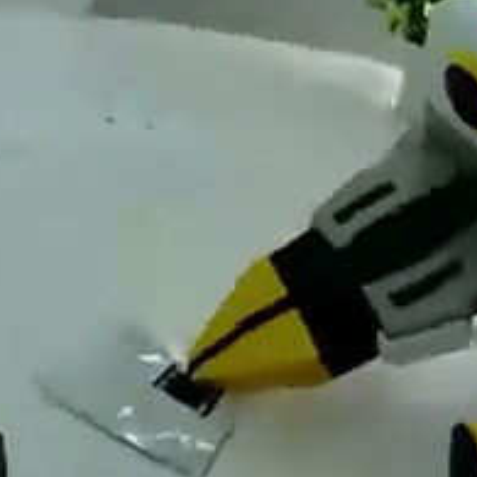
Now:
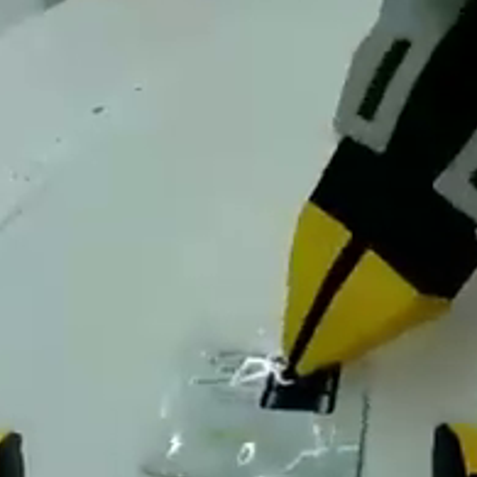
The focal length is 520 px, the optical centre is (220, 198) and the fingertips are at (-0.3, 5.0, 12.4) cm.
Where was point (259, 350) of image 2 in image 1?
[160, 351]
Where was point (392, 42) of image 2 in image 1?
[383, 181]
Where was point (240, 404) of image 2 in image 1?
[137, 375]
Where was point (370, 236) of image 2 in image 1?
[300, 300]
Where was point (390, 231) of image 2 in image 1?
[316, 303]
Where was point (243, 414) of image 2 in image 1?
[135, 382]
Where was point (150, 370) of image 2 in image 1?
[73, 326]
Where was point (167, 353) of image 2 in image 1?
[91, 322]
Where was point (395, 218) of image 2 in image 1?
[324, 296]
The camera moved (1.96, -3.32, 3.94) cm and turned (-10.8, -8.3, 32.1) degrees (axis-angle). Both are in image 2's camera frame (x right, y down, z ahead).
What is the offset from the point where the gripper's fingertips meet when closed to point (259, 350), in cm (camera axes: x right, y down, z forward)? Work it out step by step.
Match in image 1: (160, 351)
Lens distortion: small
With the camera's turn undone = (160, 351) rotated by (10.8, 8.3, -32.1) degrees = (294, 242)
Disparity in y = 242 - 350 = -108 px
Pixels from centre = 242 - 198 = 44 px
Depth = (focal length × move down - pixels from centre × move ahead) / disparity = (520 × (-3.32) - 44 × 3.94) / (-108) = (-1726.4 - 173.36) / (-108) = -1899.76 / (-108) = 17.6 cm
Right of the camera ≈ 1.4 cm
Down from the camera ≈ 5.3 cm
From the fingertips = (right, down, depth) - fingertips = (1.4, 5.3, 17.6) - (-0.3, 5.0, 12.4) = (1.7, 0.3, 5.2) cm
Between the fingers? no
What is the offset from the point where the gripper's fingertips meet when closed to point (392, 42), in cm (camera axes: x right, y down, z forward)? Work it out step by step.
Match in image 1: (383, 181)
Lens distortion: too large to triangulate
Depth by eye ≈ 14.5 cm
Right of the camera ≈ 5.2 cm
Down from the camera ≈ -4.7 cm
From the fingertips = (right, down, depth) - fingertips = (5.2, -4.7, 14.5) - (-0.3, 5.0, 12.4) = (5.5, -9.7, 2.1) cm
Between the fingers? no
